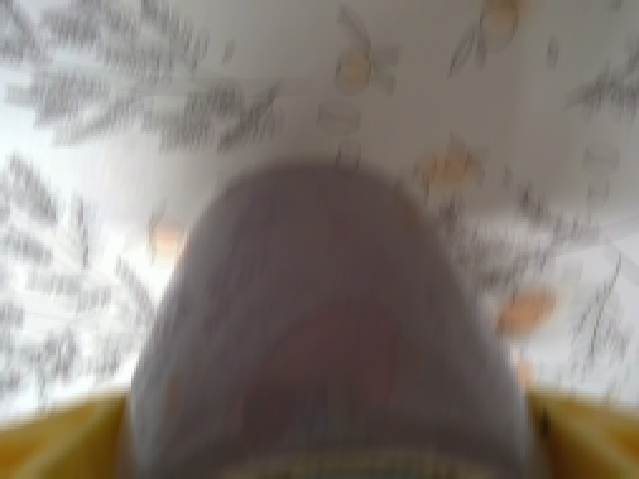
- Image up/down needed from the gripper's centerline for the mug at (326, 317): up
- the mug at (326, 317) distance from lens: 2.6 inches
